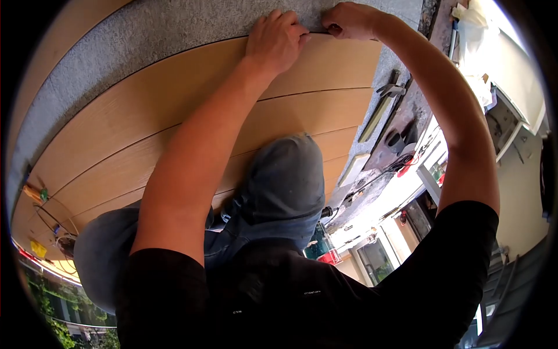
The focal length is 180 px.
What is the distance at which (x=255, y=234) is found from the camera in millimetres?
391

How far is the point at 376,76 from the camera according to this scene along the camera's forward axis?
0.444 metres

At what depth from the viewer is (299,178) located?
413 millimetres

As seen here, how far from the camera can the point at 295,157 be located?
404 millimetres

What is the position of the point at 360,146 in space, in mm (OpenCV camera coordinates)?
(350, -131, 728)

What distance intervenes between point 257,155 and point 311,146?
0.462ft

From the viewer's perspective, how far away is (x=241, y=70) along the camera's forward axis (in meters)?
0.223

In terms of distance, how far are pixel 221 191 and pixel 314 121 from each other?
14.52 inches

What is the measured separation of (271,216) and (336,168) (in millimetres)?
450

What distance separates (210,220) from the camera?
19.55 inches

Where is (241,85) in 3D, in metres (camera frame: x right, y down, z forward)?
(-0.053, -0.122, 0.216)

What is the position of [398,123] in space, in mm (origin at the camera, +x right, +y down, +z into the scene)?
(609, -276, 764)

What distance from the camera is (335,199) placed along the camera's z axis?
3.746ft

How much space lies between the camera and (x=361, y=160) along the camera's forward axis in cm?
79.2

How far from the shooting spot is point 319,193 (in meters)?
0.449
